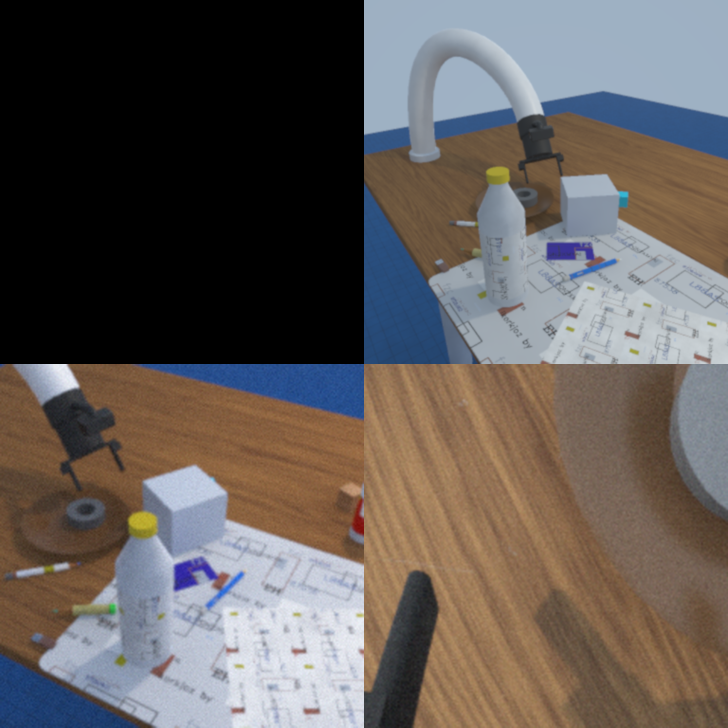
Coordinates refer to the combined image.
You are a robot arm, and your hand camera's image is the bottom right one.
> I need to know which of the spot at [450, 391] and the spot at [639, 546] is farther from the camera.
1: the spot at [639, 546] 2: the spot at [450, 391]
2
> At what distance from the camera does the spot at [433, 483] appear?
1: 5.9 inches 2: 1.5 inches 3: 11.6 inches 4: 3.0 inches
1
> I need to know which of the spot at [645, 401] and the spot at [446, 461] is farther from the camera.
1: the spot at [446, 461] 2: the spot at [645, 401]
1
